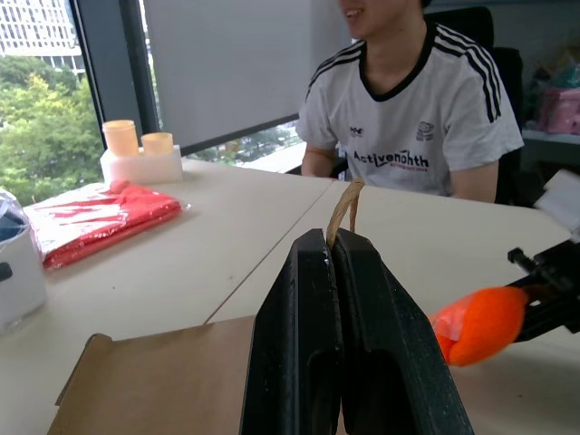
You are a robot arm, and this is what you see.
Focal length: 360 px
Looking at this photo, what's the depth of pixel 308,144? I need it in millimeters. 1006 mm.
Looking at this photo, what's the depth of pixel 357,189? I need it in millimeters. 111 mm.
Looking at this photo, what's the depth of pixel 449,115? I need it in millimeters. 718 mm.
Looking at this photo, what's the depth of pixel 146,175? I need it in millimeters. 662 mm.
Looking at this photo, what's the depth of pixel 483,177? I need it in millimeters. 720 mm.
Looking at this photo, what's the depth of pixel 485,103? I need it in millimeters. 687 mm.
